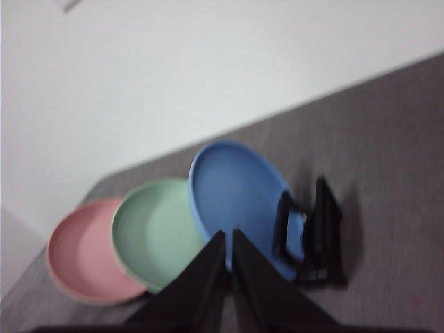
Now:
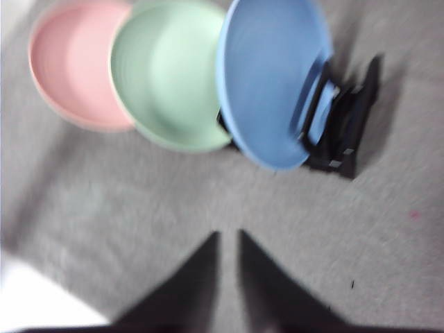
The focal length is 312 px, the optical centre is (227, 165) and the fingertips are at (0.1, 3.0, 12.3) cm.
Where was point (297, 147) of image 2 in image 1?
[282, 264]
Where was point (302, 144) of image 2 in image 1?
[286, 261]
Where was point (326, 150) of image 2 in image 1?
[309, 261]
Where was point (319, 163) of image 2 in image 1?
[309, 277]
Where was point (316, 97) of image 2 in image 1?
[283, 217]
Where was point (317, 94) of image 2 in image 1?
[283, 215]
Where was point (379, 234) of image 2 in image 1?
out of view
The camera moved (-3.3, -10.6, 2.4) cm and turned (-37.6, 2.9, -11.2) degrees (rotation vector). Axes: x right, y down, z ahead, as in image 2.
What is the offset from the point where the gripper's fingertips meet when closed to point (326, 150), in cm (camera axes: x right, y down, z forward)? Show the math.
In image 1: (309, 261)
Lens distortion: small
Without the rotation = (309, 261) rotated by (37.6, -2.9, 11.2) degrees = (293, 63)
Parallax in y = 63 - 150 = -87 px
Pixels from centre = 63 - 165 = -102 px
Depth = (focal length * move down - pixels from centre * move ahead) / parallax = (312 * (-10.6) - (-102) * 2.4) / (-87) = (-3307.2 - (-244.8)) / (-87) = -3062.4 / (-87) = 35.2 cm
Right of the camera = (x - centre x) * depth / focal length = (326 - 227) * 35.2 / 312 = 11.2 cm
Down from the camera = (y - centre y) * depth / focal length = (150 - 165) * 35.2 / 312 = -1.7 cm
Offset = (right, down, depth) - fingertips = (11.2, -1.7, 35.2) - (0.1, 3.0, 12.3) = (11.1, -4.7, 22.9) cm
Between the fingers? no
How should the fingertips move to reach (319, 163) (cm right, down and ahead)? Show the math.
In image 1: (309, 277)
Lens distortion: small
Without the rotation = (309, 277) rotated by (37.6, -2.9, 11.2) degrees = (288, 78)
Parallax in y = 78 - 163 = -85 px
Pixels from centre = 78 - 165 = -87 px
Depth = (focal length * move down - pixels from centre * move ahead) / parallax = (312 * (-10.6) - (-87) * 2.4) / (-85) = (-3307.2 - (-208.8)) / (-85) = -3098.4 / (-85) = 36.5 cm
Right of the camera = (x - centre x) * depth / focal length = (319 - 227) * 36.5 / 312 = 10.8 cm
Down from the camera = (y - centre y) * depth / focal length = (163 - 165) * 36.5 / 312 = -0.2 cm
Offset = (right, down, depth) - fingertips = (10.8, -0.2, 36.5) - (0.1, 3.0, 12.3) = (10.7, -3.2, 24.2) cm
Between the fingers? no
